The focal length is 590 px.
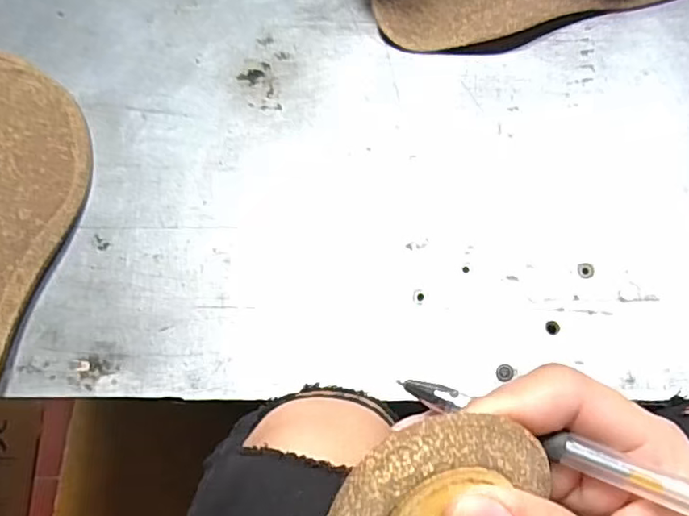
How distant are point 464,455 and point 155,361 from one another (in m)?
0.27

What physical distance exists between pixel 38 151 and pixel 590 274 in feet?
1.17

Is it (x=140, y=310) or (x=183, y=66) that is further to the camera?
(x=183, y=66)

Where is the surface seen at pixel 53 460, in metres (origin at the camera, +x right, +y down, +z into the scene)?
(-0.379, 0.275, 0.841)

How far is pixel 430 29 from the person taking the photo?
424 mm

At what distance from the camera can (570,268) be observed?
0.36 meters

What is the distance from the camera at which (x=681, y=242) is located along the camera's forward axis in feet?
1.17

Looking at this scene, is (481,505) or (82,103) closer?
(481,505)

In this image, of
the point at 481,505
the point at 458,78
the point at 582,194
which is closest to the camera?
the point at 481,505

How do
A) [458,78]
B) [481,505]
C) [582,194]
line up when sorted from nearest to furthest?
[481,505] < [582,194] < [458,78]

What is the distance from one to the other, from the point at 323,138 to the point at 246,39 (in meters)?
0.10

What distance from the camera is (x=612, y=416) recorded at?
0.15m

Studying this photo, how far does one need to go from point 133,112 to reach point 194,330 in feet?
0.53

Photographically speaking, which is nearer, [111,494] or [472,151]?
[472,151]

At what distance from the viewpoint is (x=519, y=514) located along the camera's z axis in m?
0.14

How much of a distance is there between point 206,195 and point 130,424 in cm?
48.3

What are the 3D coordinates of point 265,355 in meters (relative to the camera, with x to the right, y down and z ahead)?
(-0.045, 0.061, 0.370)

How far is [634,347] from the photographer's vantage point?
0.34m

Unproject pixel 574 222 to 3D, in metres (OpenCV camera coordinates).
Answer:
(0.151, -0.023, 0.371)

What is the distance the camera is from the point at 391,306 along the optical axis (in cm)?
37.0

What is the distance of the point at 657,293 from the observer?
347 mm

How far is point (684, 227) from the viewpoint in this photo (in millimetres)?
359

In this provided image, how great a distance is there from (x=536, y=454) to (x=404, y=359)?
210 millimetres
